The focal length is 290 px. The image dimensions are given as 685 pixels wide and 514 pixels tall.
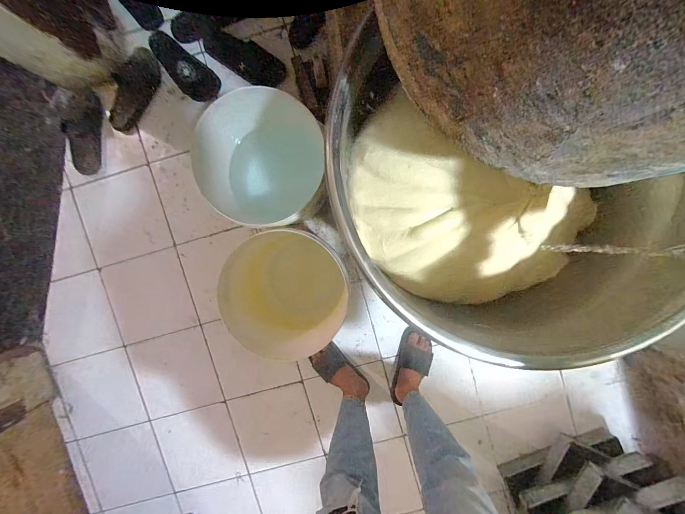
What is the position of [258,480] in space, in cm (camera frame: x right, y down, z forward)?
(-33.3, 88.5, 116.8)

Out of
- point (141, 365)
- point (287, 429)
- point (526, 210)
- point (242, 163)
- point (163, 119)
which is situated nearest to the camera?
point (526, 210)

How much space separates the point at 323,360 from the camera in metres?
1.041

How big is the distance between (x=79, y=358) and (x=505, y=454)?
61.59 inches

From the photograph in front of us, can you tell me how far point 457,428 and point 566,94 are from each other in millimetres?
1194

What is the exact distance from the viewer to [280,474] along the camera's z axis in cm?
119.9

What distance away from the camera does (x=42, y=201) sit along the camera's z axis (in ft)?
3.344

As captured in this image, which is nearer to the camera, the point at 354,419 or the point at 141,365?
the point at 354,419

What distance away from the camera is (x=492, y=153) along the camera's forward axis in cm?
24.8

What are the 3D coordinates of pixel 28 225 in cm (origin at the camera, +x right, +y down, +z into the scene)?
(-103.2, -10.4, 96.9)

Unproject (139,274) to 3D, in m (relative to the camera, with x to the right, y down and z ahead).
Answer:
(-0.699, 0.059, 1.011)

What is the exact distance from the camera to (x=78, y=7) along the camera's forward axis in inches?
30.72

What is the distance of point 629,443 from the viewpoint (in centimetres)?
102.4

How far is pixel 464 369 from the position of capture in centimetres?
106.6

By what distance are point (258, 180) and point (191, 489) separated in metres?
1.244

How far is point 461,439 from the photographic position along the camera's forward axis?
3.518ft

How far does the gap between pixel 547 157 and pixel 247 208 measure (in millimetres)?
766

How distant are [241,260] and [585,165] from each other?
0.676 m

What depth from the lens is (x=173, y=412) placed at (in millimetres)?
1140

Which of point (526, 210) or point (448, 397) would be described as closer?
point (526, 210)

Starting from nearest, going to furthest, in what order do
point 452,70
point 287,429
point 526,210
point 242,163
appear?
point 452,70
point 526,210
point 242,163
point 287,429

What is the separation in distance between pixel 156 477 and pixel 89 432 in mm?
315

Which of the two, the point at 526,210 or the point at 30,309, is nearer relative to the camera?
the point at 526,210
